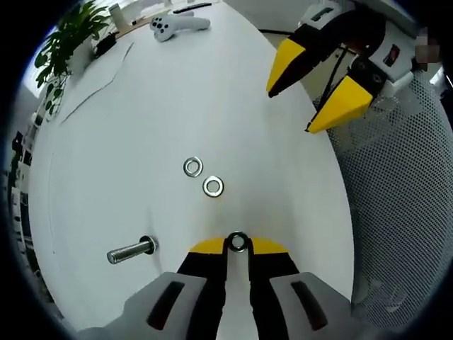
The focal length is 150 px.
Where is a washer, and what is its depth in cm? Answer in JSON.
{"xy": [213, 178], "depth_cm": 13.9}
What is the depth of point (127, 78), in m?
0.186
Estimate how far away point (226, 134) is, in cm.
15.0
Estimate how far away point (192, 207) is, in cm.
13.3
